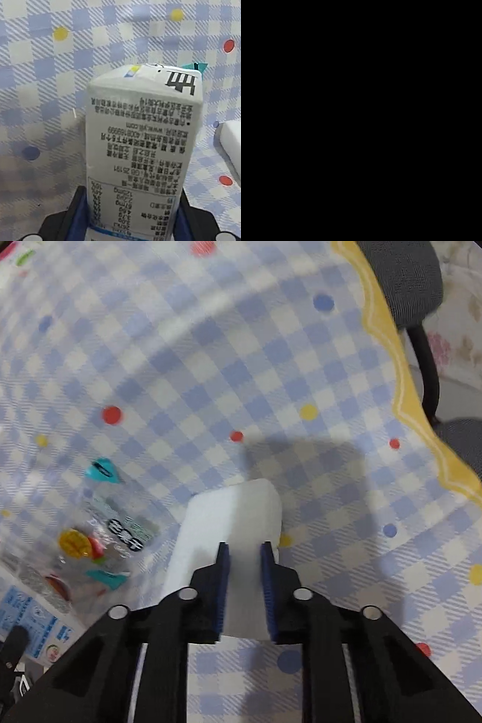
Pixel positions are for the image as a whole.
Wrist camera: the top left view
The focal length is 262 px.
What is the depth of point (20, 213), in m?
0.224
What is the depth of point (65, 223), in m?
0.087
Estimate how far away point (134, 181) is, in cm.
9.3
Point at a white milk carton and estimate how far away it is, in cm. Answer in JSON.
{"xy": [141, 157], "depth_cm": 8.8}
